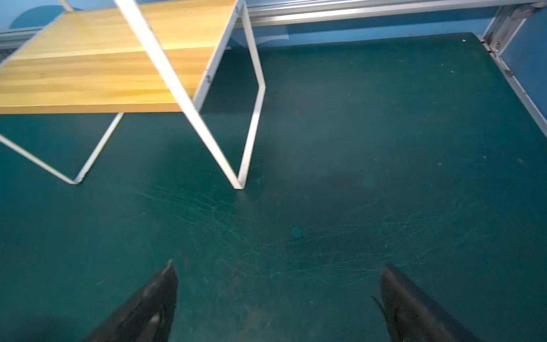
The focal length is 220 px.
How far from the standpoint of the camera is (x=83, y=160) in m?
0.406

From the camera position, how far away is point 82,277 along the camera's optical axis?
0.987ft

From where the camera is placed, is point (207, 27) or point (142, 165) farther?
point (142, 165)

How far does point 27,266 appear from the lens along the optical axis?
31.8 centimetres

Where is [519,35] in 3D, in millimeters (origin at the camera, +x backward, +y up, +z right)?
(-370, 219, 429)

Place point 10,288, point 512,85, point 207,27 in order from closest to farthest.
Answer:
point 207,27
point 10,288
point 512,85

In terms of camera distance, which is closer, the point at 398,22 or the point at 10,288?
the point at 10,288

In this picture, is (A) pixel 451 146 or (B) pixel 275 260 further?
(A) pixel 451 146

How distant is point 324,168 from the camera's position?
335 millimetres

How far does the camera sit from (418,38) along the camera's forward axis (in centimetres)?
45.6

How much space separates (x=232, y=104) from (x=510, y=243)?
1.428 ft

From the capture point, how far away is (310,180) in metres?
0.328

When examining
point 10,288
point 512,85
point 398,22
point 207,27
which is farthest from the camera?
point 398,22

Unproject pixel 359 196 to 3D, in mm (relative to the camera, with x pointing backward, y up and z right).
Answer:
(-307, -31, 118)

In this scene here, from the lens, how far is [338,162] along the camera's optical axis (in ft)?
1.103

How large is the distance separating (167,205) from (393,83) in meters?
0.434

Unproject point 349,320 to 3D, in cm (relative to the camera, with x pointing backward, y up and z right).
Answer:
(-24.3, -14.5, 7.9)

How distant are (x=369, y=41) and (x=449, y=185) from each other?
1.087ft

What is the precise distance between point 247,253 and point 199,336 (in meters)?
0.091

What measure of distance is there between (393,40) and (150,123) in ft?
1.744

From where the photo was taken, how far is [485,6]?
0.367 meters

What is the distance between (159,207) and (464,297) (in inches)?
15.22

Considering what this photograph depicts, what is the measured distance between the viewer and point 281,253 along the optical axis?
283 millimetres
